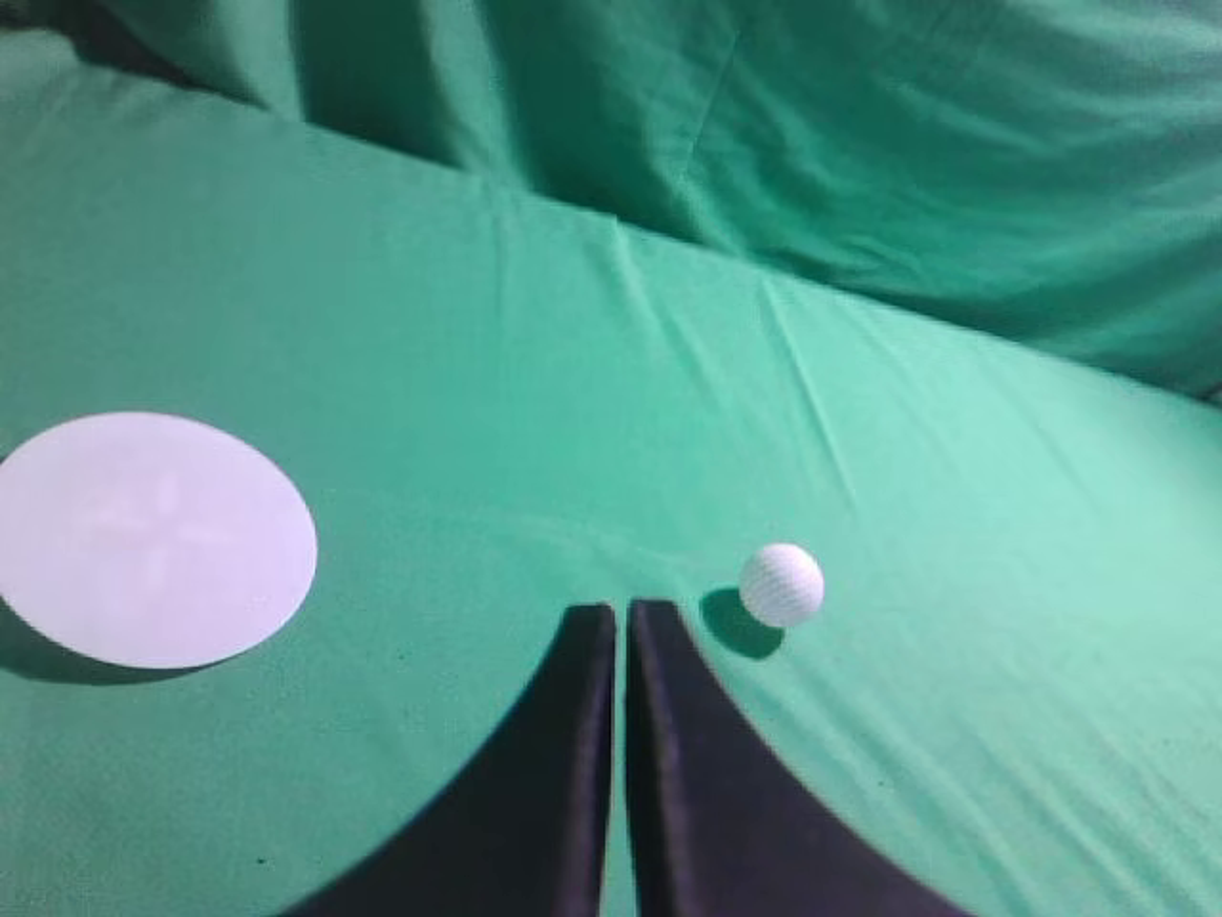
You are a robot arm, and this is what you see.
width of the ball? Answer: 1.5 in
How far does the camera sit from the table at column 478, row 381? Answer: 20.3 in
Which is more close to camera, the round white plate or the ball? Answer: the round white plate
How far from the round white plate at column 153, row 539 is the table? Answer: 7.9 in
